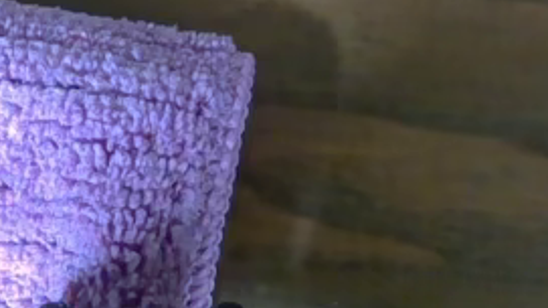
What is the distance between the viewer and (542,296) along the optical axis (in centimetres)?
12.3

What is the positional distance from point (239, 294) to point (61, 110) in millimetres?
53

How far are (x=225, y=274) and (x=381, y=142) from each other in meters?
0.038

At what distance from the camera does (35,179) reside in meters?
0.094

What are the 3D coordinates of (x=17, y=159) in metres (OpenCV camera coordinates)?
(-0.038, 0.001, 0.094)

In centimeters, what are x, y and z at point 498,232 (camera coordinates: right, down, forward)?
(3.7, 1.3, 12.3)

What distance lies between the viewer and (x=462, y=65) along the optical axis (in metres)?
0.124

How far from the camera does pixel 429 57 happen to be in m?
0.124

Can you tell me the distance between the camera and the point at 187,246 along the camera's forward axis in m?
0.094

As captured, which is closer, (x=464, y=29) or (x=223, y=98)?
(x=223, y=98)

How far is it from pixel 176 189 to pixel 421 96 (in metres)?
0.053

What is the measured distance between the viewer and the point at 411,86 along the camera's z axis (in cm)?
12.4

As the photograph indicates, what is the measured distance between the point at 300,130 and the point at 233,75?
33 millimetres

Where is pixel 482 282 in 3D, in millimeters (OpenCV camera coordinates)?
(35, 22, 123)

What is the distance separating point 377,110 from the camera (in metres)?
0.124

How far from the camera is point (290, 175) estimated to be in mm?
126

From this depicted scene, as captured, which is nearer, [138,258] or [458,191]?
[138,258]

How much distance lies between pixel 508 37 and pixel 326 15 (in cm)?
3.1

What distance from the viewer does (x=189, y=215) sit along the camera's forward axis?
94 mm

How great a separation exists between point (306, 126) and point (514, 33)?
3.9cm

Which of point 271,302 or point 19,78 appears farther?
point 271,302
